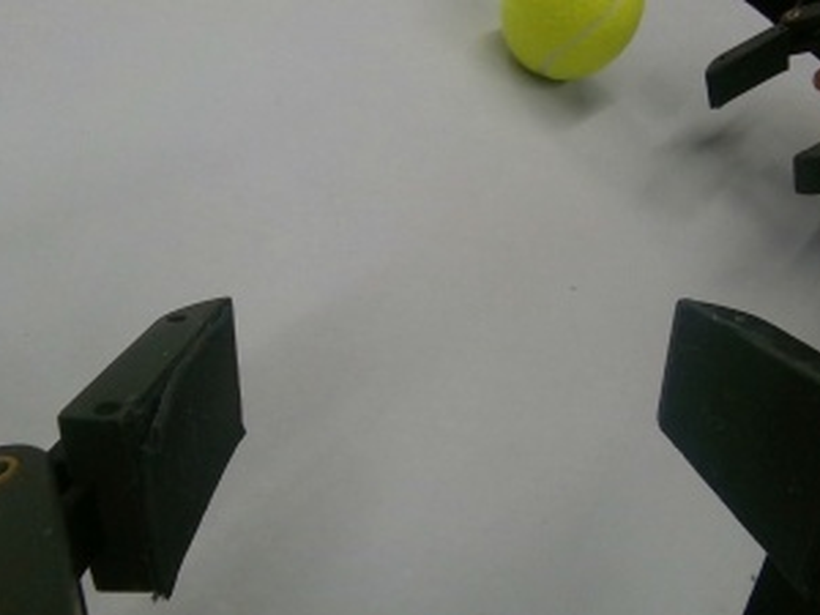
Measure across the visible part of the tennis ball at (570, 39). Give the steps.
Physical size ≈ 5.6 cm
Edges: (507, 39), (630, 39)
Size in pixels = 630 - 507 = 123 px
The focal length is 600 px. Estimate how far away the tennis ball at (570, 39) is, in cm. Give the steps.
Depth = focal length × physical size / size in pixels = 600 × 5.6 / 123 = 27.3 cm
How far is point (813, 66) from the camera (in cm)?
42.0
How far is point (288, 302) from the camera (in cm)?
19.5
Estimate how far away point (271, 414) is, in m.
0.175
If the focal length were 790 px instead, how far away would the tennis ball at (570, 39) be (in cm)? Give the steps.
Depth = focal length × physical size / size in pixels = 790 × 5.6 / 123 = 36.0 cm
